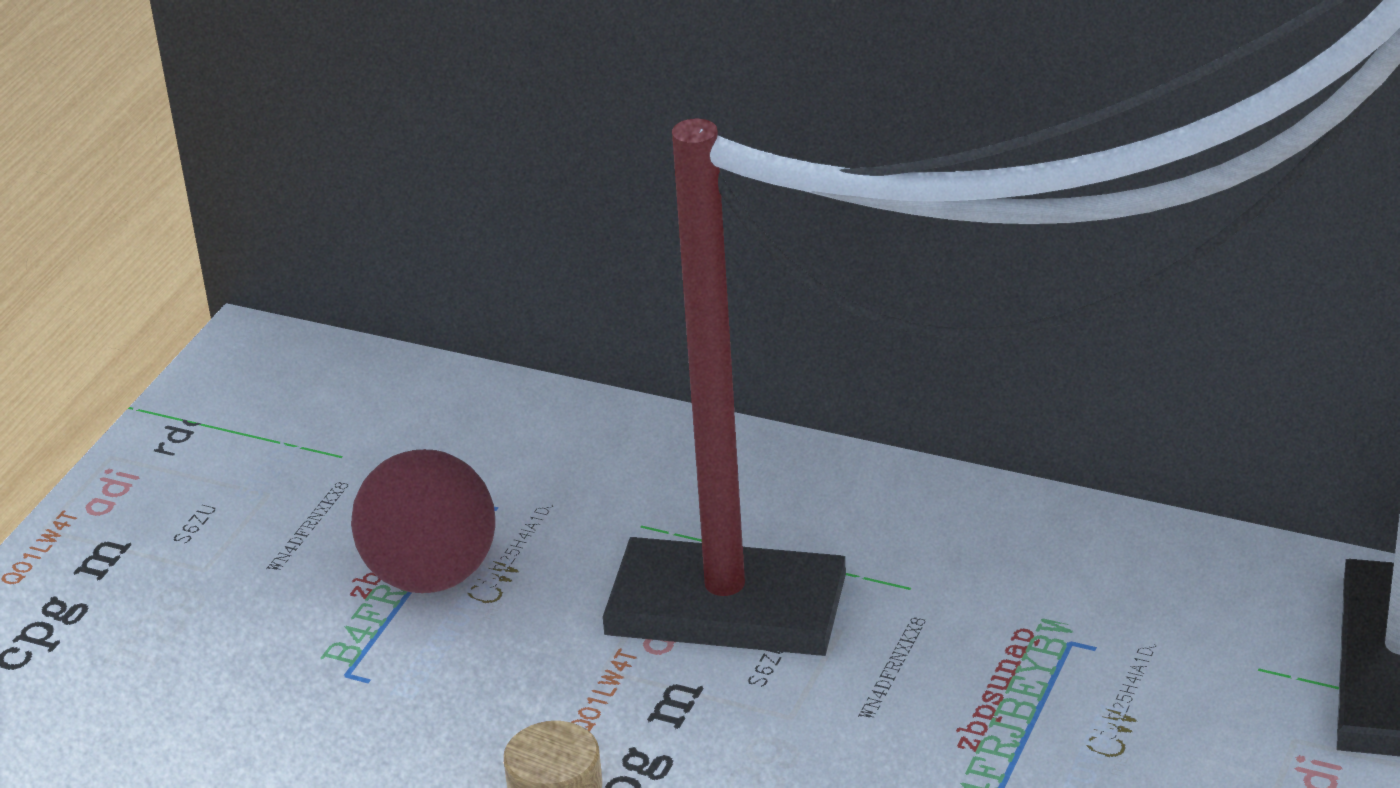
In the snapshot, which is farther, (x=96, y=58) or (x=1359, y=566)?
(x=96, y=58)

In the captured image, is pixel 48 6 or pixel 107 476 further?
pixel 48 6

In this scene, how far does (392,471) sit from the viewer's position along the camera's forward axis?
133.2 cm

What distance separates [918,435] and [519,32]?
0.274 metres

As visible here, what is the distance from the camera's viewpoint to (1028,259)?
4.373 ft

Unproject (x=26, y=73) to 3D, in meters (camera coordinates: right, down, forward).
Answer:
(-0.810, -0.385, 3.503)

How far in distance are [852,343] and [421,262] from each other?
23.5 cm

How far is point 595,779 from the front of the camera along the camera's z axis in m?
1.240

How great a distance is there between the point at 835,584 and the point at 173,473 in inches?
13.66

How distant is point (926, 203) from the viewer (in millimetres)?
1182

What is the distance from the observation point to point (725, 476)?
1.286 metres

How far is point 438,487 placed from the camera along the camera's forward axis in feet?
4.346

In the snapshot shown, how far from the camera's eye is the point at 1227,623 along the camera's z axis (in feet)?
4.313

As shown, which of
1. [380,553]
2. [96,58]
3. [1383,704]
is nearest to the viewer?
[1383,704]

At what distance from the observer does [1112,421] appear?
1368 millimetres

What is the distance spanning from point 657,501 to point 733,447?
13.5 centimetres

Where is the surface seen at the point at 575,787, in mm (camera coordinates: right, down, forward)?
(-53, 166, 1231)
